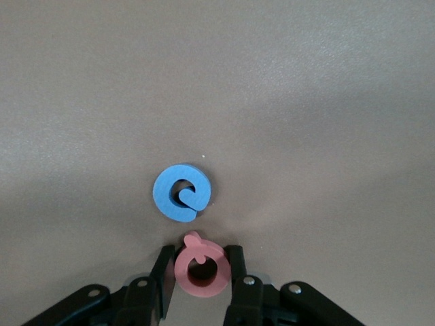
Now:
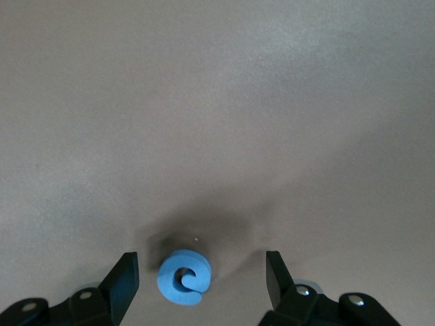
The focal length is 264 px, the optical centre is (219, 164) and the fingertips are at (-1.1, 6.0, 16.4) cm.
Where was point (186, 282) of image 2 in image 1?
[183, 196]
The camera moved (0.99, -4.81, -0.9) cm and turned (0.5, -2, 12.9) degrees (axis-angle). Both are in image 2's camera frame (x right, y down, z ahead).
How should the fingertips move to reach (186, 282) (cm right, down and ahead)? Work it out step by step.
Same point in image 1: (183, 196)
Lens distortion: small
Without the rotation = (183, 196) rotated by (-0.5, 2, -12.9) degrees = (201, 204)
Shift in y = 204 − 282 = -78 px
Pixels from centre = 204 − 164 = 40 px
Depth = (focal length × move down − pixels from centre × move ahead) ÷ shift = (264 × (-4.81) − 40 × (-0.9)) ÷ (-78) = (-1269.84 − (-36)) ÷ (-78) = -1233.84 ÷ (-78) = 15.8 cm
Right of the camera = (x − centre x) × depth ÷ focal length = (186 − 219) × 15.8 ÷ 264 = -2.0 cm
Down from the camera = (y − centre y) × depth ÷ focal length = (282 − 164) × 15.8 ÷ 264 = 7.1 cm
From the fingertips = (right, down, depth) − fingertips = (-2.0, 7.1, 15.8) − (-1.1, 6.0, 16.4) = (-0.9, 1.1, -0.6) cm
Would the fingertips close on that exact spot? maybe
